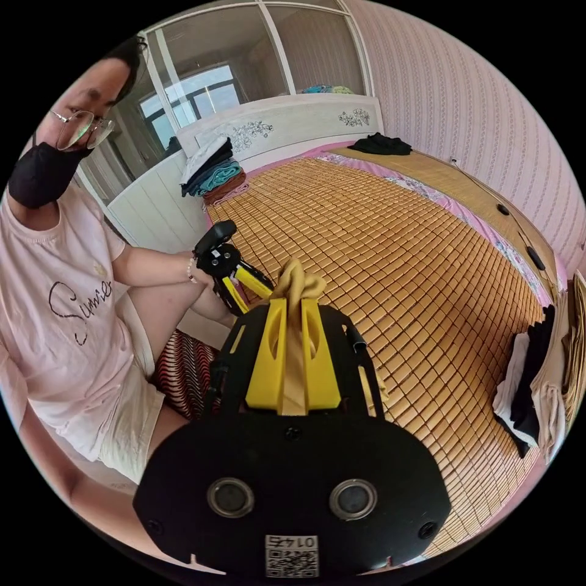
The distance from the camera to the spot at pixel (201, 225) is 137.0 centimeters.
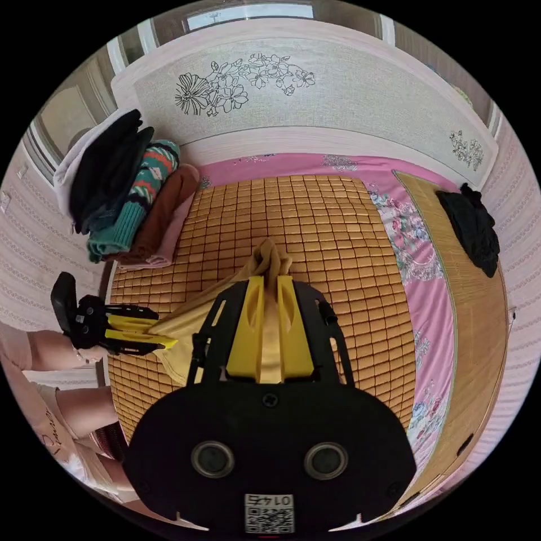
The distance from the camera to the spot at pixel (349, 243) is 29.5 centimeters.
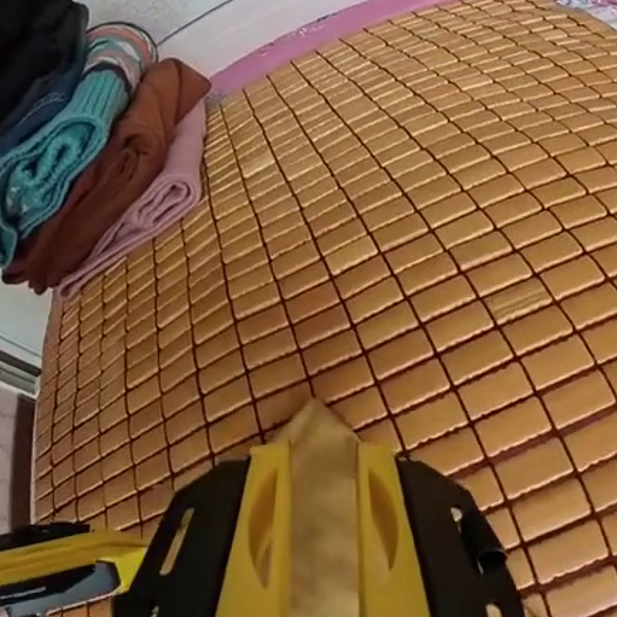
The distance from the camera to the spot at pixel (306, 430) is 23.3 centimeters.
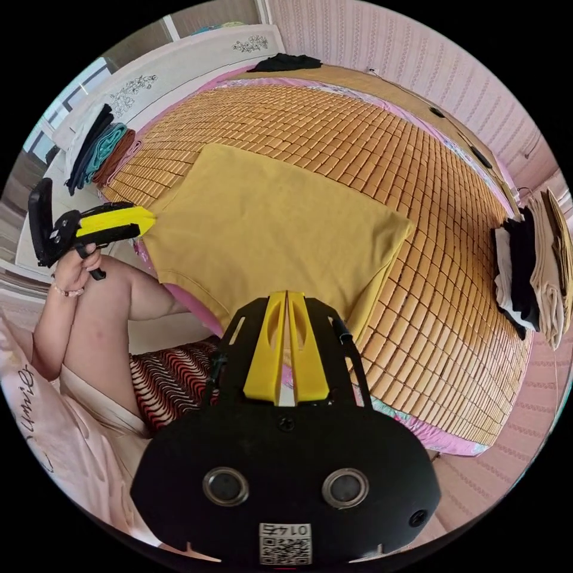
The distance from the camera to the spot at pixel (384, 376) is 20.7 centimeters.
